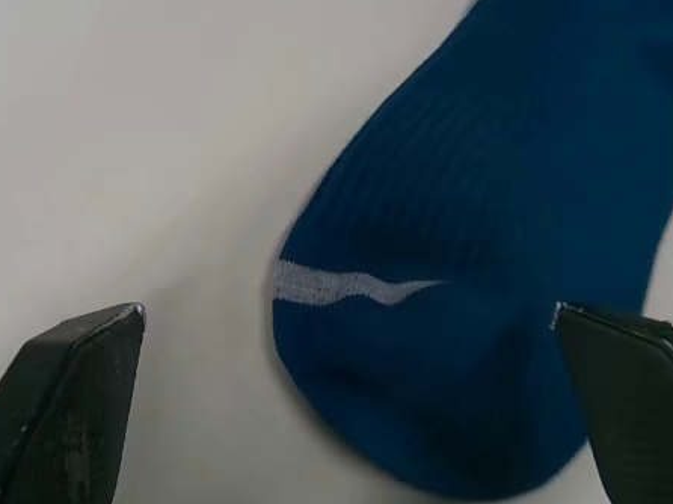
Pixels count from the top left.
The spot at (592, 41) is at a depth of 16 cm.
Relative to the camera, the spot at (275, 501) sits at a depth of 11 cm.
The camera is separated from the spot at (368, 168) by 12 cm.
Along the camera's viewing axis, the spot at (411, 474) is 12 cm out.
